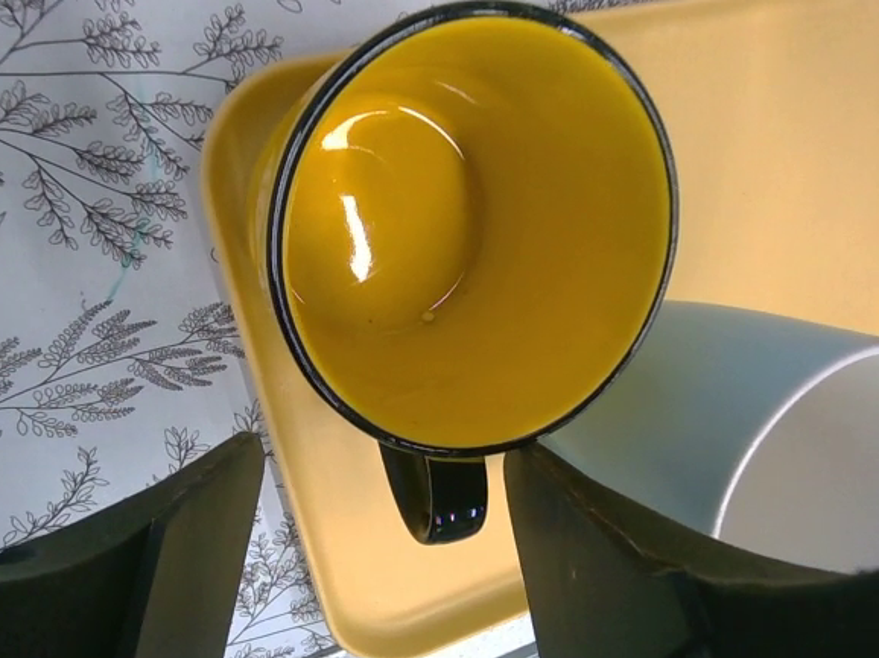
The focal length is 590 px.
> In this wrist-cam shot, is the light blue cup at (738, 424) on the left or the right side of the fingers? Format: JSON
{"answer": "right"}
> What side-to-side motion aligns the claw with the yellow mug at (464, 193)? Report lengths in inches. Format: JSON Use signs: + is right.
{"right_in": 1.0}
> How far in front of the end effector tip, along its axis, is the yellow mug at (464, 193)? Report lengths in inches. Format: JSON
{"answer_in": 3.4}
